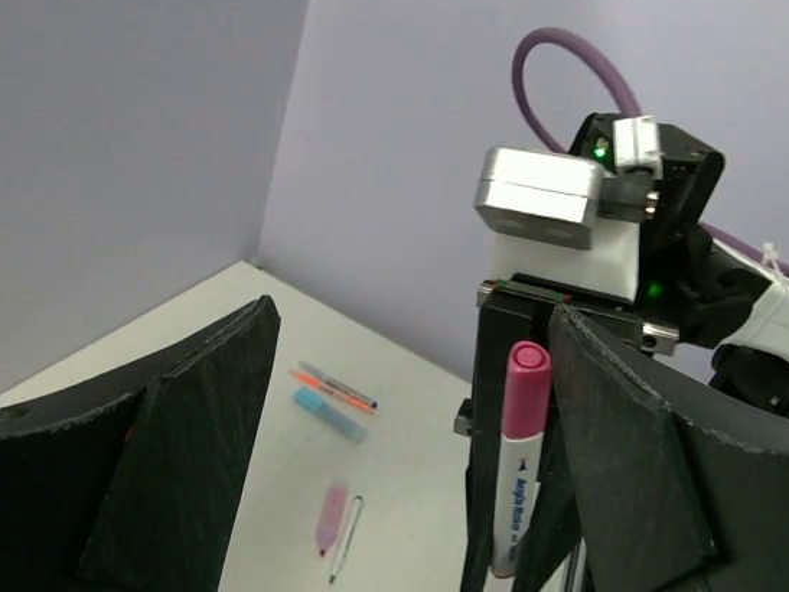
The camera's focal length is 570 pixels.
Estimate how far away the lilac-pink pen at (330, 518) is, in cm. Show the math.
Actual size ≈ 9.8 cm
Edge pixels: (321, 555), (340, 478)
Size in pixels = √((340 - 321)² + (555 - 478)²) = 79 px
Distance from the camera = focal length · actual size / size in pixels = 570 · 9.8 / 79 = 70.7 cm
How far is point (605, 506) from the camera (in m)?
0.100
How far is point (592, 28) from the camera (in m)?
0.763
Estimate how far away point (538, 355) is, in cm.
16.1
